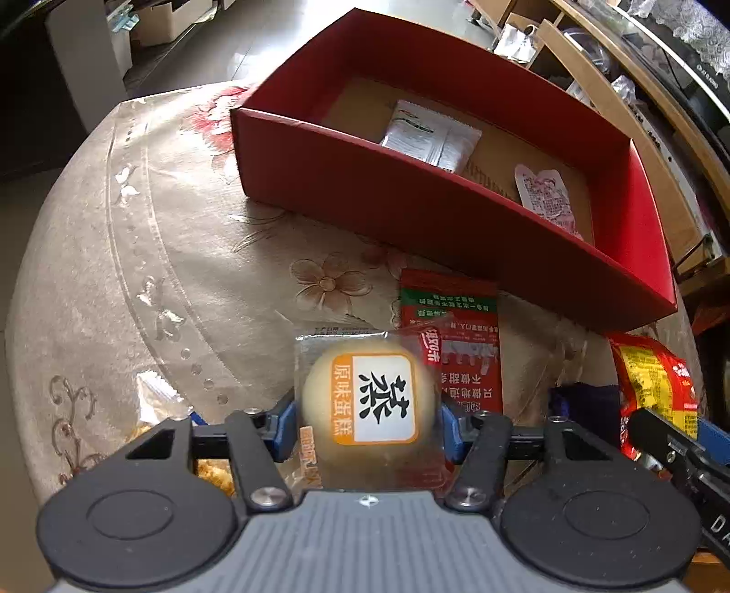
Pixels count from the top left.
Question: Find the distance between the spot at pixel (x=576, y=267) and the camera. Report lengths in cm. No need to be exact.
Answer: approx. 15 cm

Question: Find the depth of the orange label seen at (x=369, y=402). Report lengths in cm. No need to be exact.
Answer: approx. 11 cm

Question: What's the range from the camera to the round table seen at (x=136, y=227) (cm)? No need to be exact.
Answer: approx. 16 cm

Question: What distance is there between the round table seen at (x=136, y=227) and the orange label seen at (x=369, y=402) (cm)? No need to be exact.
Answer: approx. 17 cm

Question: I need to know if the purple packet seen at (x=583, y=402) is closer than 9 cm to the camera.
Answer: nope

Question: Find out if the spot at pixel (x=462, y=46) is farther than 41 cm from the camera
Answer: nope

